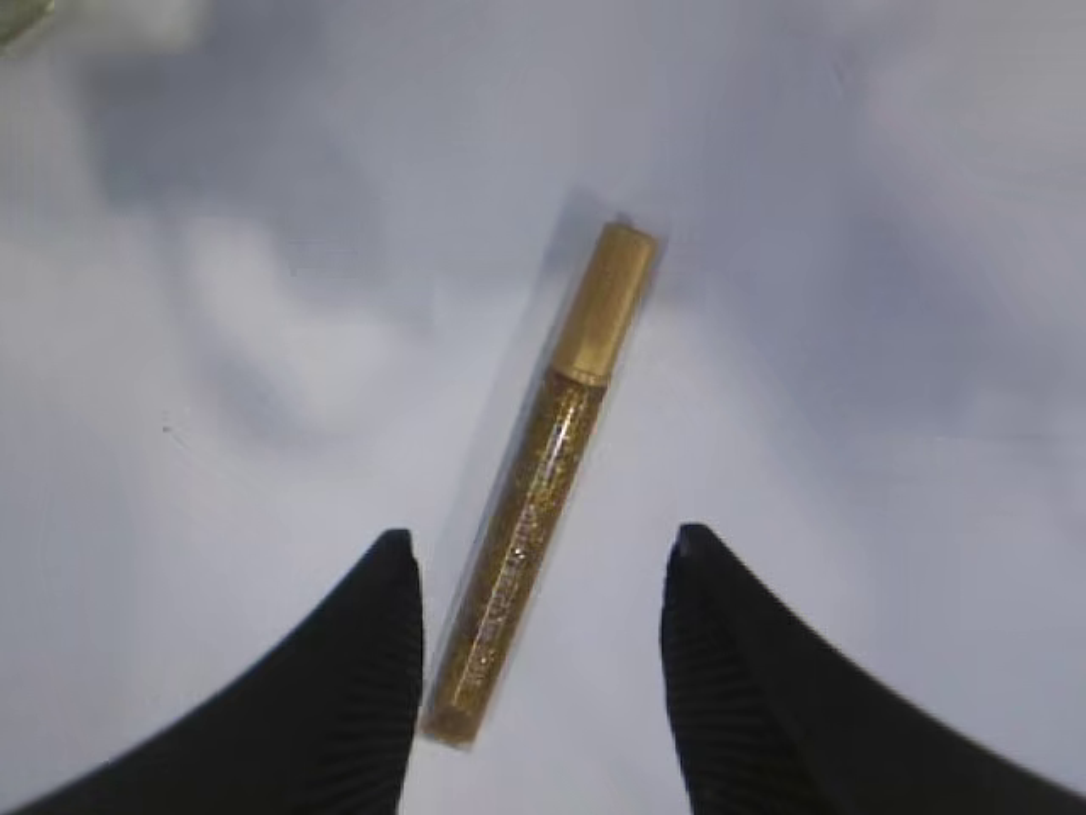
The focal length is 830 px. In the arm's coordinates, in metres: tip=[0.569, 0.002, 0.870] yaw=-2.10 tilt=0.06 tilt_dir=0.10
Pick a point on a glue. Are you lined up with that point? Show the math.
Glue: pixel (540, 484)
Going straight down, the gripper lands at: (542, 392)
Offset right in the picture ≈ -0.001 m
Offset up in the picture ≈ -0.020 m
Picture right, in the arm's axes = (cos(yaw), sin(yaw)) = (cos(-2.10), sin(-2.10)) = (-0.505, -0.863)
Picture up, in the arm's axes = (-sin(yaw), cos(yaw)) = (0.863, -0.505)
Move = offset right × picture right + offset up × picture up = -0.001 × (-0.505, -0.863) + (-0.020) × (0.863, -0.505) = (-0.017, 0.011) m
Goal = tip + move = (0.569, 0.002) + (-0.017, 0.011) = (0.552, 0.013) m
Length of the move = √((-0.017)² + 0.011²) = 0.02025 m
Lined up (within 0.02 m)? 0.02025 ≥ 0.02, so no
